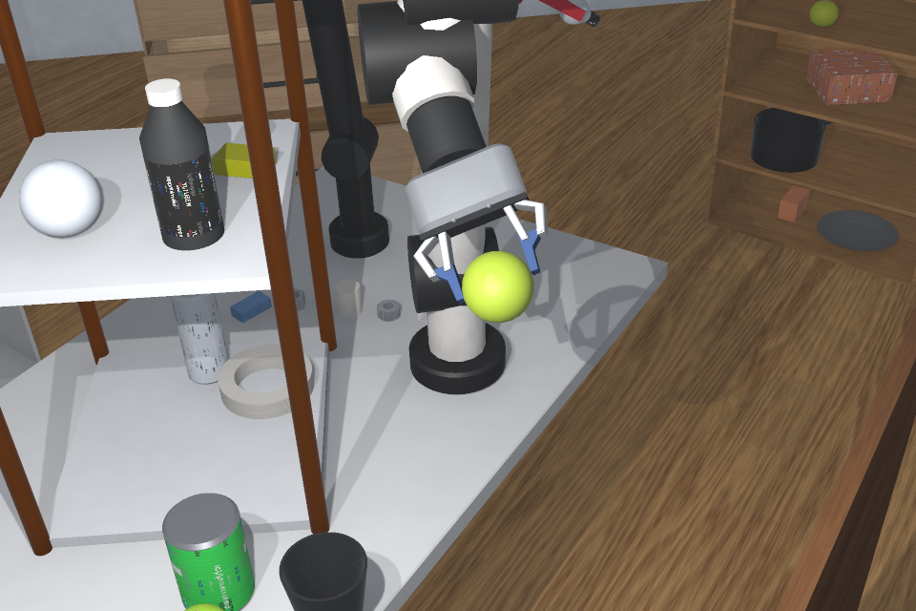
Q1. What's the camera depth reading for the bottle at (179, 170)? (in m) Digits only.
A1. 0.95

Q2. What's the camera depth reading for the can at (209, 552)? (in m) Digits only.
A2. 1.00

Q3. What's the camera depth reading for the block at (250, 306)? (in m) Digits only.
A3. 1.46

